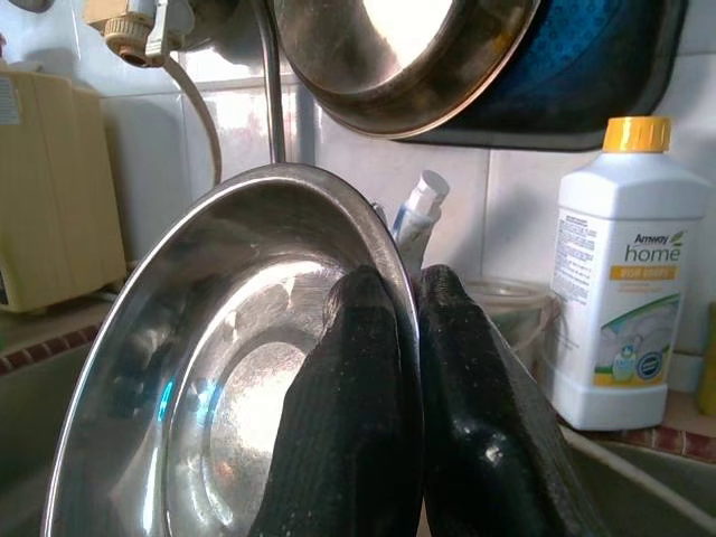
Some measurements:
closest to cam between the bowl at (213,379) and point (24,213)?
The bowl at (213,379)
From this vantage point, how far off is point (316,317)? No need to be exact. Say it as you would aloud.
Six inches
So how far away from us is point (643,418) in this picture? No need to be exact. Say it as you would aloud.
Thirteen inches
